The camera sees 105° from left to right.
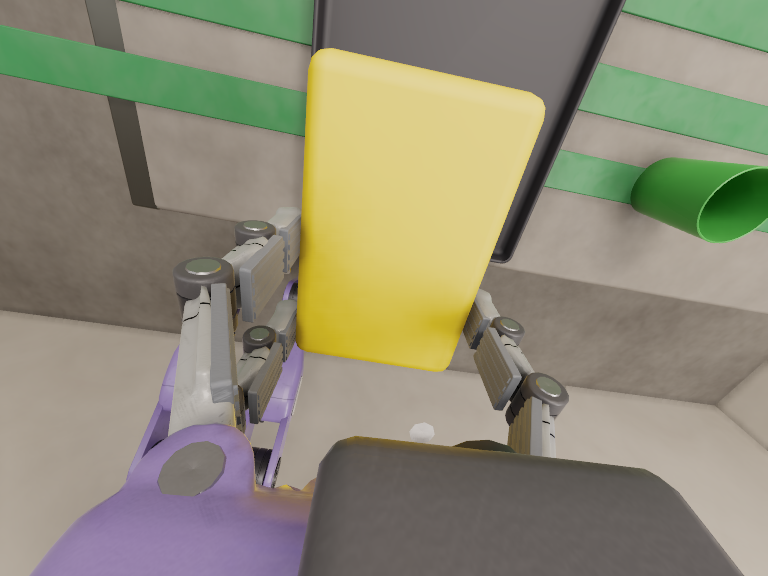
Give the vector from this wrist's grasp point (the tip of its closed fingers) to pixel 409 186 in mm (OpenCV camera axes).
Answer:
(10, -49, -35)

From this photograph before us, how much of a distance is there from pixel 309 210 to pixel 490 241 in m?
0.08

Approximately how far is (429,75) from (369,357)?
0.426 feet

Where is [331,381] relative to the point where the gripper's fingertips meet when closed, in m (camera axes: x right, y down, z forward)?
(-0.249, 0.435, 1.244)

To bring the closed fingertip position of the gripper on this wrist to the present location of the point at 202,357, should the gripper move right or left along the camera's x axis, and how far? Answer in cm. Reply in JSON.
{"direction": "left", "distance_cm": 3.5}

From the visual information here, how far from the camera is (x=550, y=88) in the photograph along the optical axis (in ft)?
1.05

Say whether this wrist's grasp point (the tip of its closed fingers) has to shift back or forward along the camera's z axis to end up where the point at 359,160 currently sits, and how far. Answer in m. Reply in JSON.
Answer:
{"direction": "back", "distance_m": 0.039}

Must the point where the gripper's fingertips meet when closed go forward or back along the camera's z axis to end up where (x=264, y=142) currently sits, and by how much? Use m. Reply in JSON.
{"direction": "forward", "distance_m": 0.195}

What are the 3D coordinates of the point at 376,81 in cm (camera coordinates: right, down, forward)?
(-0.3, -7.2, 10.3)

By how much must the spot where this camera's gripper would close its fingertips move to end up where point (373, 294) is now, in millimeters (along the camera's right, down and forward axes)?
(-5, -5, -10)

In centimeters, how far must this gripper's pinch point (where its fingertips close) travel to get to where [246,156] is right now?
31.0

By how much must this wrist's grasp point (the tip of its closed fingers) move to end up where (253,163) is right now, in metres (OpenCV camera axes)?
(-0.159, -0.160, 0.206)

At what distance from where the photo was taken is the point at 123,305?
4.544 feet

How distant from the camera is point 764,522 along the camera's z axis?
1.20 m

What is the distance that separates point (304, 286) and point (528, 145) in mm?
112

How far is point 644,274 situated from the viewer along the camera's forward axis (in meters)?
0.44

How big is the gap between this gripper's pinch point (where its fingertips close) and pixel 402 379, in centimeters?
141.8

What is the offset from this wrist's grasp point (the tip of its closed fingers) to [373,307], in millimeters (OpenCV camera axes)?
(-5, 2, -7)

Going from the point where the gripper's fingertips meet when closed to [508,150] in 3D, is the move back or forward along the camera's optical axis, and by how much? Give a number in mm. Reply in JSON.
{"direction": "back", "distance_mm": 42}

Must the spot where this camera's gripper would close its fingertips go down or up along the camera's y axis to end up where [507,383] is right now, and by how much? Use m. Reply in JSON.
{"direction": "down", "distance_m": 0.028}
